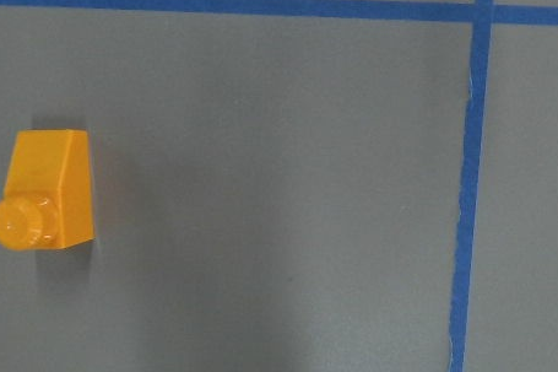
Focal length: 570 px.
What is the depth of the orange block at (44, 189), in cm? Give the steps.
Actual size ~ 4.4 cm
Edges: (4, 191), (89, 188)
Apparent size = sqrt((89 - 4)**2 + (191 - 188)**2) = 85 px
Distance = focal length * actual size / apparent size = 570 * 4.4 / 85 = 29.5 cm
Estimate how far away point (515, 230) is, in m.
0.32
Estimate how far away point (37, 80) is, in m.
0.33
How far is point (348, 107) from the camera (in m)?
0.32
